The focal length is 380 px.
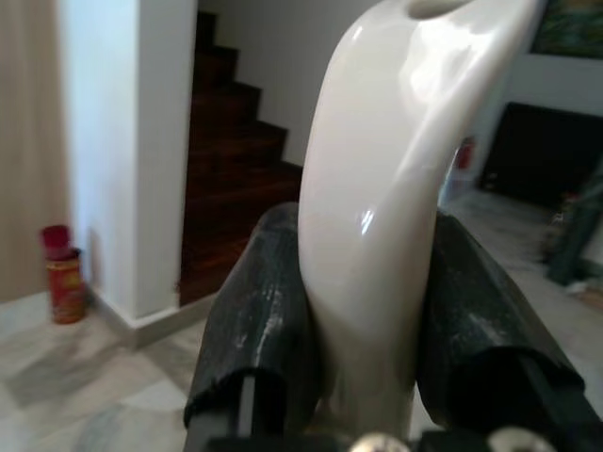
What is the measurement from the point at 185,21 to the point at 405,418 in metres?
1.000

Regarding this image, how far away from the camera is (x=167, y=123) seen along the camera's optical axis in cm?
94.0

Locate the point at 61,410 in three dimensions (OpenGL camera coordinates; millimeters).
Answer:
(-578, -456, -903)

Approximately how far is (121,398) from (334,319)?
1.102 m

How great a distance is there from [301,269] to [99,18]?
3.566 feet

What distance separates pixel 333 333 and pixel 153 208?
1012mm

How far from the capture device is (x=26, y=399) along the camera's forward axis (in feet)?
2.995

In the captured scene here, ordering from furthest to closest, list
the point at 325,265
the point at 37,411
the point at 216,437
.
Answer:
the point at 37,411 → the point at 216,437 → the point at 325,265

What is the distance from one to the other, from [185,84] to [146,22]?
0.153 meters

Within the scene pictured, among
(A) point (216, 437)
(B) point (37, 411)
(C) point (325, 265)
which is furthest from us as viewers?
(B) point (37, 411)

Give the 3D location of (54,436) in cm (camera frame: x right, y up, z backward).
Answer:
(-55.7, -48.6, -84.6)

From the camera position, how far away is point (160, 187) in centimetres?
98.6

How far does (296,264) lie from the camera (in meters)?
0.064

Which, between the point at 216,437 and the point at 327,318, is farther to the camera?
the point at 216,437

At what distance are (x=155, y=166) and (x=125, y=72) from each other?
0.225 m

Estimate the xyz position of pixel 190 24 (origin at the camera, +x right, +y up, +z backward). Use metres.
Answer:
(-0.265, 0.461, -0.893)

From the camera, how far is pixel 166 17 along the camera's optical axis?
2.814 feet

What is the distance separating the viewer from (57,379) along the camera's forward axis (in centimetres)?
97.8

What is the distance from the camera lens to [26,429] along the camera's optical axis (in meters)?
0.849

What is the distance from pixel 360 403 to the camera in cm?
6.4

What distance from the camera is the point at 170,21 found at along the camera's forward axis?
2.835ft

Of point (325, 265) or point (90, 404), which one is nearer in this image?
point (325, 265)
